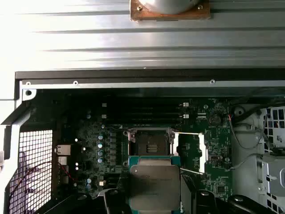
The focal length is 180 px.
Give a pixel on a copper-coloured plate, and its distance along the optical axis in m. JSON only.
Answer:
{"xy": [169, 17], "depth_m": 0.349}

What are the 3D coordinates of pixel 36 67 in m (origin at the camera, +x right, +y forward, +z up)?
(-0.213, 0.350, 0.084)

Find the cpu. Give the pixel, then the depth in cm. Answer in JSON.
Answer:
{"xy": [155, 188], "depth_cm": 14.6}

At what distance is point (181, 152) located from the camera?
316mm

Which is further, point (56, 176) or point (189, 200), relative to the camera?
point (56, 176)

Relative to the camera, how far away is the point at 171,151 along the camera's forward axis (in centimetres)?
30.9

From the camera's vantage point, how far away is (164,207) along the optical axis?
145 mm

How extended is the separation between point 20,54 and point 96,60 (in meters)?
0.157

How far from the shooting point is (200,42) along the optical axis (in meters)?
0.347

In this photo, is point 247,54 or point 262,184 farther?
point 247,54

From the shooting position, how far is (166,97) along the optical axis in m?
0.322

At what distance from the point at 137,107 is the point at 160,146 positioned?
0.269ft

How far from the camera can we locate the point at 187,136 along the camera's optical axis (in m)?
0.318

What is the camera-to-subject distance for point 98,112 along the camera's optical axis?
12.82 inches

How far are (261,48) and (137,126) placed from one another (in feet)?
0.938

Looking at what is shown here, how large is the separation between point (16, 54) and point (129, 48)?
0.232 m

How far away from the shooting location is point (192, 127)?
31.9 cm

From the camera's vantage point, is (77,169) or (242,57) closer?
(77,169)

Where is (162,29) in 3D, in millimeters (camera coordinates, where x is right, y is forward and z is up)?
(39, 352, 159)
